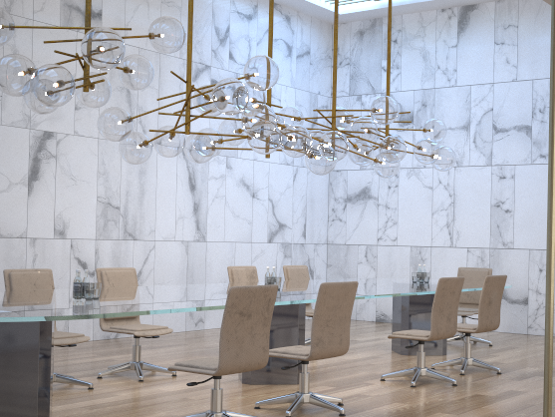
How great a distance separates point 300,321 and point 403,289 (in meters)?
1.26

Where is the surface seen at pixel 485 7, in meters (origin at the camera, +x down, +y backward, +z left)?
(-3.07, -13.38, -3.18)

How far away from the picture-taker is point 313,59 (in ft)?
48.2

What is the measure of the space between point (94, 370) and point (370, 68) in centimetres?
790

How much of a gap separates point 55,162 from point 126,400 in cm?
436

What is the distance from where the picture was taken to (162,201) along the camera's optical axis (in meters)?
12.0

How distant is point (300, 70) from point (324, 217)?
8.18ft

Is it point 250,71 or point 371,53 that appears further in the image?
point 371,53

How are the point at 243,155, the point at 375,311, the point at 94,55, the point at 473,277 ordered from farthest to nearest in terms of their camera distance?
the point at 375,311
the point at 243,155
the point at 473,277
the point at 94,55

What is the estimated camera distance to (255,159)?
13.5 metres

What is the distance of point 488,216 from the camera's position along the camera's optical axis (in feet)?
43.3

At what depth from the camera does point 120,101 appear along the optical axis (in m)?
11.4

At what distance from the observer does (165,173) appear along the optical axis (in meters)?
12.0

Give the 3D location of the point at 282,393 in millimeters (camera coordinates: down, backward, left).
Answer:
(1565, -7459, -44)

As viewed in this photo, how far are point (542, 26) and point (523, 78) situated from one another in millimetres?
790

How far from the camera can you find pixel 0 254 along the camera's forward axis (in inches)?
395

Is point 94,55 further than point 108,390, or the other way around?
point 108,390

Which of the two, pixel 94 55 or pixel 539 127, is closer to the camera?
pixel 94 55

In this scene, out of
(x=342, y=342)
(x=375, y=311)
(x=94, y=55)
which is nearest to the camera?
(x=94, y=55)

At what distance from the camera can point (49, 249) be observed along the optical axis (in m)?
10.5

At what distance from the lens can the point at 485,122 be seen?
13.3 meters

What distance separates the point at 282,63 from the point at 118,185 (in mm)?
3942

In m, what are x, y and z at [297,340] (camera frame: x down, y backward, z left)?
(1.19, -7.95, -0.18)
